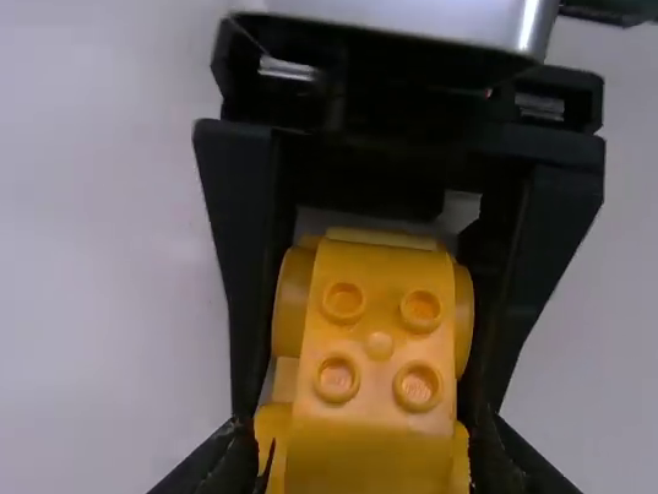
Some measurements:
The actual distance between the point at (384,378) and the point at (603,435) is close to 0.095 m.
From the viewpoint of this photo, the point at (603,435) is 0.143 m away.
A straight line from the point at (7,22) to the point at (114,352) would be 0.179 m long.
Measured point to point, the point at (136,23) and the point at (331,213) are 0.142 m apart.
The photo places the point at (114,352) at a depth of 0.156 m.
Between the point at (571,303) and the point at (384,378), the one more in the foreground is the point at (384,378).
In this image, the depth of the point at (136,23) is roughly 0.237 m.
